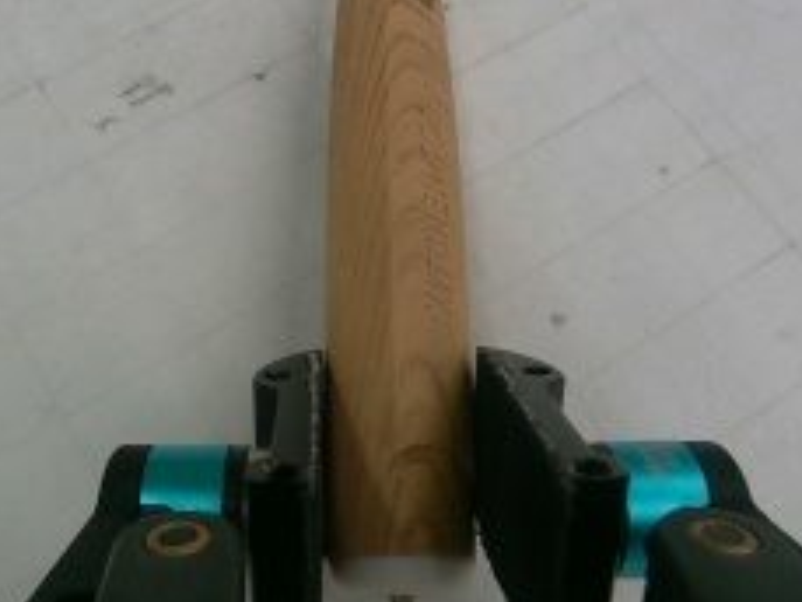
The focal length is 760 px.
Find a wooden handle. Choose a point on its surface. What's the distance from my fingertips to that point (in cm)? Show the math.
Where the fingertips would meet: pixel (381, 432), depth: about 11.2 cm
Wooden handle: pixel (397, 260), depth: about 9.5 cm
Ahead = object depth - fingertip depth = 9.5 - 11.2 = -1.7 cm
Right of the fingertips: about 0.1 cm
Down from the fingertips: about -2.2 cm
Total distance = sqrt(ahead^2 + right^2 + down^2) = sqrt((-1.7)^2 + 0.1^2 + (-2.2)^2) = 2.8 cm
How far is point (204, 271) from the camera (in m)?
0.129
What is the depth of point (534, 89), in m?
0.138
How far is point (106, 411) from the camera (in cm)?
12.3
